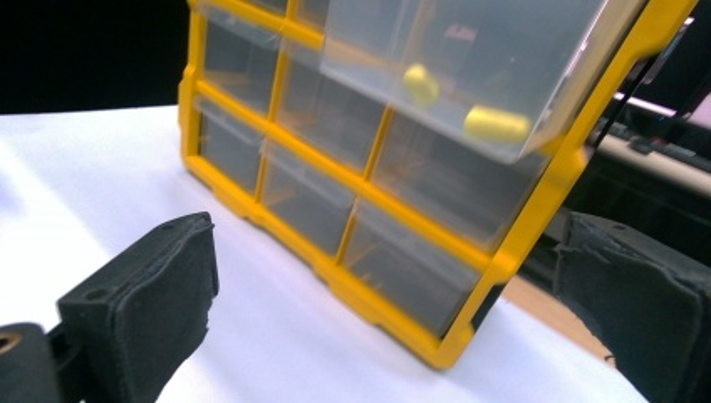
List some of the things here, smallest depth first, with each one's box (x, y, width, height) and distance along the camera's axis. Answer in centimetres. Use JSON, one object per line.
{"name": "yellow foam earplug", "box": [463, 106, 69, 37], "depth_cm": 15.0}
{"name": "yellow foam earplug", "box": [402, 64, 37, 43], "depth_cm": 16.2}
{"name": "yellow storage drawer cabinet", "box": [179, 0, 515, 368], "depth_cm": 27.8}

